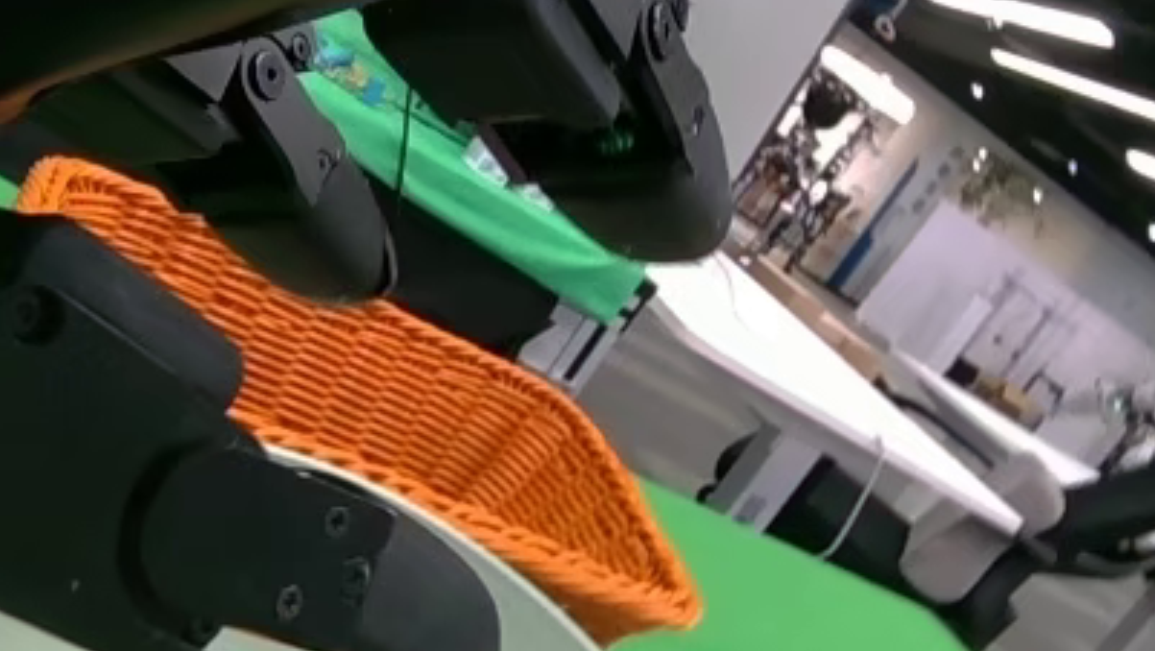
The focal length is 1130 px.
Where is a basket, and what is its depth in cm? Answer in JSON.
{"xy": [364, 390], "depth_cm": 53.6}
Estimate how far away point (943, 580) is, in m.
1.791
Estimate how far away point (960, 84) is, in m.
5.570
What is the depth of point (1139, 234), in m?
5.713
